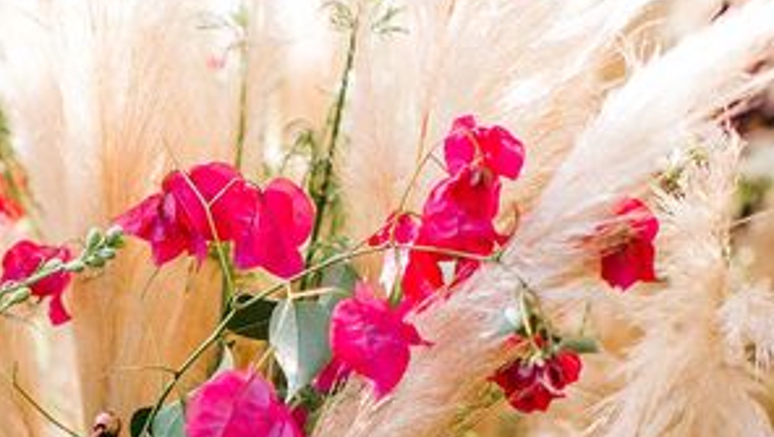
Input: the camera and the pink bougainvillea flower at (x=192, y=210) less than 3 metres apart?
Output: Yes.
Input: Tell me how far into the scene the bright pink bloom at (x=249, y=433) sits, measured from the camera. Answer in m.
Output: 1.27 metres.
Input: Let me know the depth of the spot at pixel (x=458, y=346). Answer in m.
Output: 1.36 metres.
Input: Along the viewing direction, how far away is the spot at pixel (x=492, y=268)? Answer in m.
Output: 1.34 metres.
